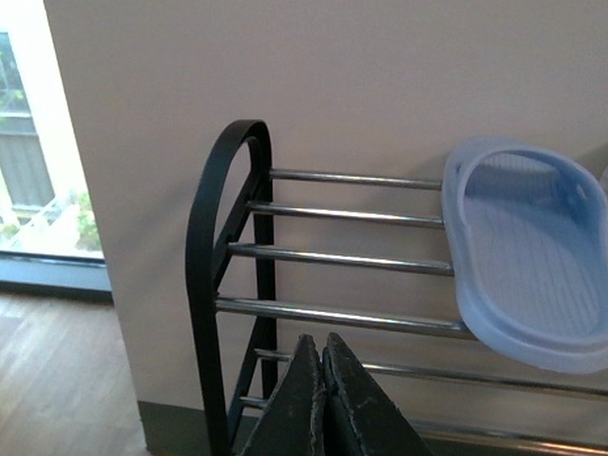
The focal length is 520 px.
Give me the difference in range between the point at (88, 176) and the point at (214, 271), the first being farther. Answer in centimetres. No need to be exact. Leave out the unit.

20

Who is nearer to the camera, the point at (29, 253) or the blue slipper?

blue slipper

